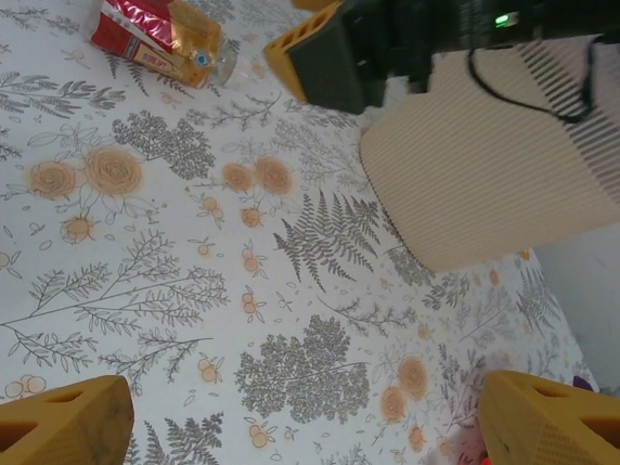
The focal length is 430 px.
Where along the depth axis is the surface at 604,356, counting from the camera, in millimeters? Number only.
752
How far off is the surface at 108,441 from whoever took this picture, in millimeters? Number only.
83
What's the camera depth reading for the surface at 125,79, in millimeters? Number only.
350
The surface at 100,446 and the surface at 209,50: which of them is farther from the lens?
surface at 209,50
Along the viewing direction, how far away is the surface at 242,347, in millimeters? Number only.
321
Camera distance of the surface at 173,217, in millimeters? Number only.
329
